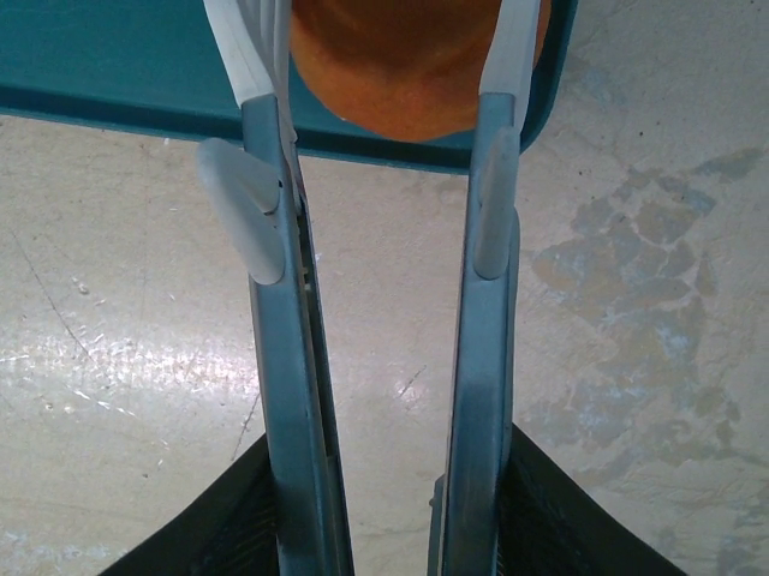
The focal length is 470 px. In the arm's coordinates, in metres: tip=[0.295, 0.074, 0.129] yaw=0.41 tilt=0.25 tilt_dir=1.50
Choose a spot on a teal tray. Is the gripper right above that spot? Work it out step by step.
Teal tray: pixel (121, 65)
Where the gripper would land: (361, 286)
Error right in the picture ≈ -0.089 m
Error up in the picture ≈ 0.092 m
Picture right, in the arm's axes = (cos(yaw), sin(yaw)) = (cos(0.41), sin(0.41)) = (0.917, 0.399)
Picture up, in the arm's axes = (-sin(yaw), cos(yaw)) = (-0.399, 0.917)
Move = error right · picture right + error up · picture up = -0.089 · (0.917, 0.399) + 0.092 · (-0.399, 0.917) = (-0.118, 0.049) m
Goal = tip + move = (0.295, 0.074) + (-0.118, 0.049) = (0.177, 0.123) m
Length of the move = √((-0.118)² + 0.049²) = 0.128 m
Lined up (within 0.02 m)? 0.128 ≥ 0.02, so no
